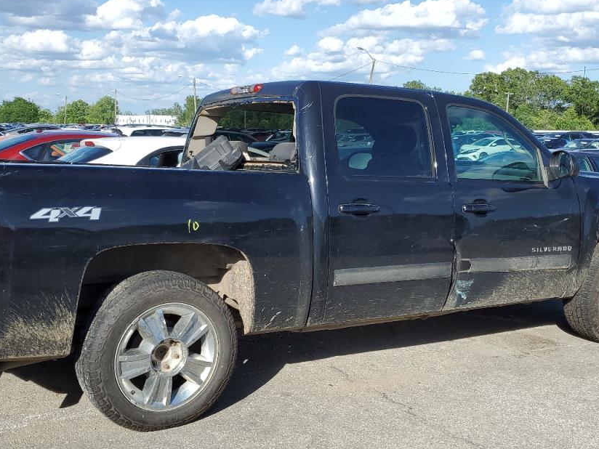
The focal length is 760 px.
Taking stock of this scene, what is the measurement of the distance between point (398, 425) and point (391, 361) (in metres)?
1.25

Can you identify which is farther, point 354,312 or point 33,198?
point 354,312

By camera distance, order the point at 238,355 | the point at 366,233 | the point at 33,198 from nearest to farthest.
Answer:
the point at 33,198 → the point at 366,233 → the point at 238,355

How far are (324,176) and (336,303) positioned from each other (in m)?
0.78

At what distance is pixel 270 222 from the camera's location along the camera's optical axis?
431 centimetres

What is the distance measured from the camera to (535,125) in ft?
209

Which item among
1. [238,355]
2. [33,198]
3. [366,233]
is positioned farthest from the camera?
[238,355]

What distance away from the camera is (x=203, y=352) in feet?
13.9

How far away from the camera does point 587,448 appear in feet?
13.5

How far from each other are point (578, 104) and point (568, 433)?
72.6 meters

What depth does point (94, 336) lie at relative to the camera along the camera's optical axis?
153 inches

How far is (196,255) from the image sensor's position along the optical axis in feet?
14.8

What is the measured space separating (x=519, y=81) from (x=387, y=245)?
81091 mm

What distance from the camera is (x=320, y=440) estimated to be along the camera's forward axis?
4099 mm

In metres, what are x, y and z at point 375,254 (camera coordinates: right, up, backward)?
(0.47, -0.19, -4.67)

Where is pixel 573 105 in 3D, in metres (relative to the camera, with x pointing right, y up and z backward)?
(25.97, 11.22, -72.47)

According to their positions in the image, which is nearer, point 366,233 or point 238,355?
point 366,233

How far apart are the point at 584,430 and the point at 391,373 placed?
1371 mm

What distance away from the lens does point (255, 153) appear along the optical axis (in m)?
5.20

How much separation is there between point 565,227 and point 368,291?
1.81 m

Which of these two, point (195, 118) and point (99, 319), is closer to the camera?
point (99, 319)

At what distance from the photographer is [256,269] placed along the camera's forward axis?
4321mm

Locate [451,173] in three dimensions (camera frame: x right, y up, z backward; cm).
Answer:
(101, 34, -507)
